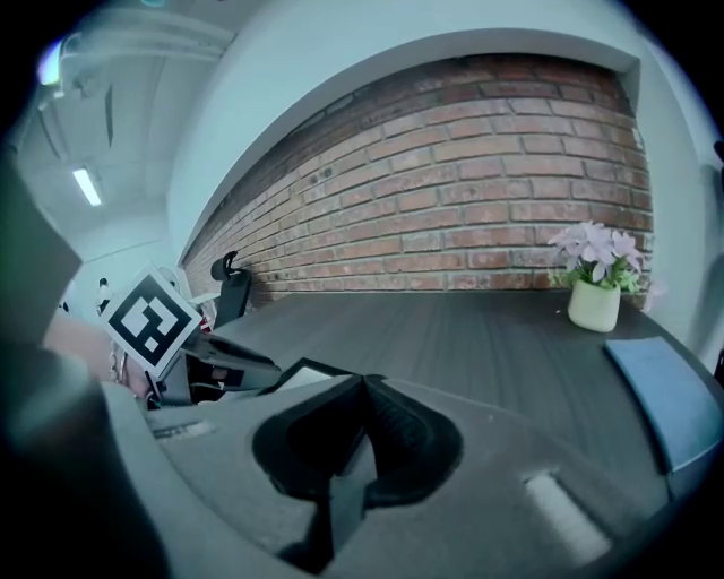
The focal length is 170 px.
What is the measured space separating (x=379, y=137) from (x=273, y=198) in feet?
1.829

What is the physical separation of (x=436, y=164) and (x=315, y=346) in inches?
21.17

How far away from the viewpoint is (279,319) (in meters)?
0.494

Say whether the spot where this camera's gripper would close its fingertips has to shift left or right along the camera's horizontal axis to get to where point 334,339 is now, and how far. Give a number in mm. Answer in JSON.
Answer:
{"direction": "left", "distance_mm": 51}

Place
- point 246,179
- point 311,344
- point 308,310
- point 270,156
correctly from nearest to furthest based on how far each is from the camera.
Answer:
point 311,344 → point 308,310 → point 270,156 → point 246,179

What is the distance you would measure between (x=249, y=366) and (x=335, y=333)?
0.711 feet

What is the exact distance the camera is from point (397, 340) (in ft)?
0.961

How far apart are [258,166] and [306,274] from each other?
0.636 m

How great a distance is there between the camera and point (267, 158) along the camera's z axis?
2.110ft

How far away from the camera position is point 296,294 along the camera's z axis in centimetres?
76.6

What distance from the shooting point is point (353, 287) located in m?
0.631

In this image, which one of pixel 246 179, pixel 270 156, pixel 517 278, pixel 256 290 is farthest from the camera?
pixel 256 290

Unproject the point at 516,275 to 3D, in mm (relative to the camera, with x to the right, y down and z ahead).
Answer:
(406, -37, 360)

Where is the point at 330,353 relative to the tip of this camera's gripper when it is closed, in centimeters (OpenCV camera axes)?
(-5.1, 6.3, 18.7)

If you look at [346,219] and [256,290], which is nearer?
[346,219]

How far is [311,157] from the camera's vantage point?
54.0 centimetres

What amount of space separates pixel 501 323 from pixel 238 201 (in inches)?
53.01

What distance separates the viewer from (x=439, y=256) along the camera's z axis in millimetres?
452

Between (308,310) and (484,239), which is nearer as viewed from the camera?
(484,239)

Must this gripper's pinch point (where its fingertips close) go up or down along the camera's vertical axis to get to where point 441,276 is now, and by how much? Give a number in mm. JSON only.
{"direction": "up", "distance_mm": 90}

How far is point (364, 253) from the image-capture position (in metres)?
0.566

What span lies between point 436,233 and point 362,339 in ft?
1.132

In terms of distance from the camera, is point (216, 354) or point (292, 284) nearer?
point (216, 354)

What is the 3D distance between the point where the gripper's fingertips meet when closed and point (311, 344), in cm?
25.2

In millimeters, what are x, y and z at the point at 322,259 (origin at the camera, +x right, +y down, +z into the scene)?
(-159, -118, 662)

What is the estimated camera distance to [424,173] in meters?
0.398

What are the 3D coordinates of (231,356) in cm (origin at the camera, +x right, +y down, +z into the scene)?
(-14.1, 7.3, 14.9)
